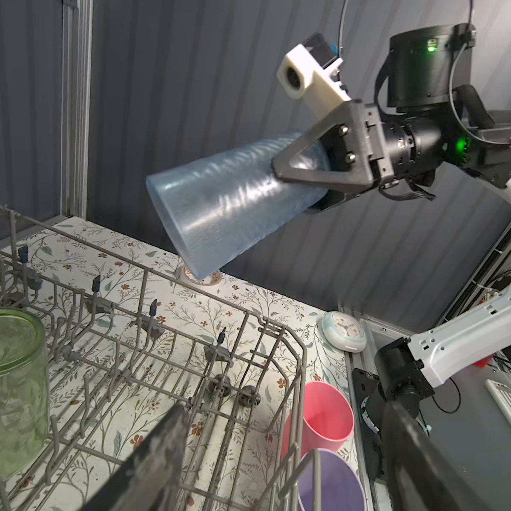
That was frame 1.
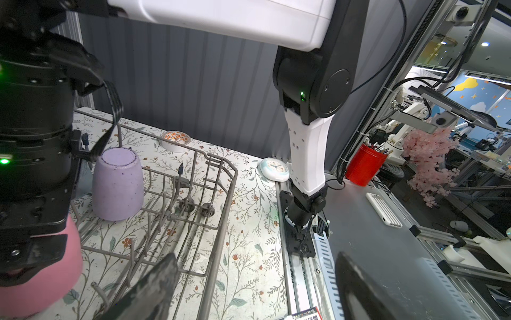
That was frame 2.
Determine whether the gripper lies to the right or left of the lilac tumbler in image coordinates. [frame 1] left
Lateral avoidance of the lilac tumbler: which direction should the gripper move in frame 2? right
